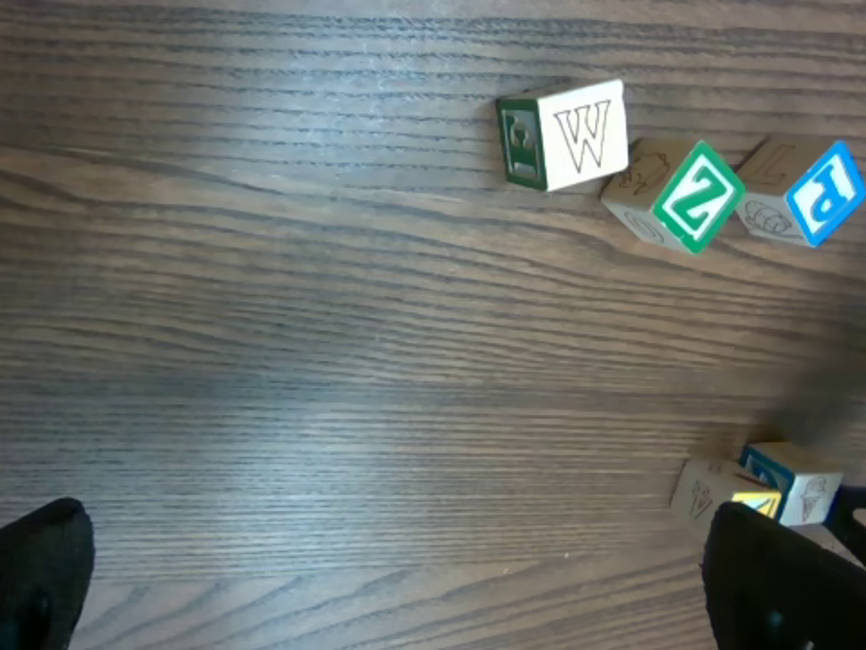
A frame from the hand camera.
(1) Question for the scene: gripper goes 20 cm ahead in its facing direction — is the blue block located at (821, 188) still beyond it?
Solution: No
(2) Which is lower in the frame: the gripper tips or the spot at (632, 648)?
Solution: The spot at (632, 648)
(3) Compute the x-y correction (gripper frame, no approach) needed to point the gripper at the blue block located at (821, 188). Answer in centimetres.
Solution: 16 cm right, 2 cm up
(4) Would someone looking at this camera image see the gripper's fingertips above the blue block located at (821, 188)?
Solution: No
